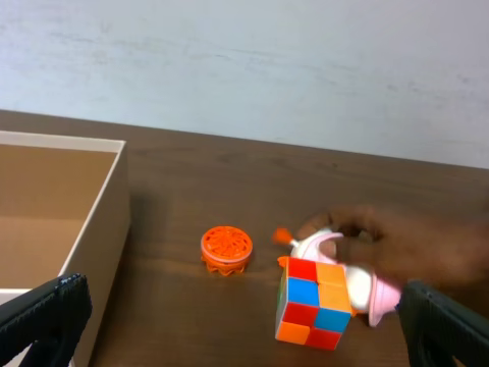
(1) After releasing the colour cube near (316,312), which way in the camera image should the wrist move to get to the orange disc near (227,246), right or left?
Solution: Left.
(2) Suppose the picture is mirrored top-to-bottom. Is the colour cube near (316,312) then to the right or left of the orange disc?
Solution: Right.
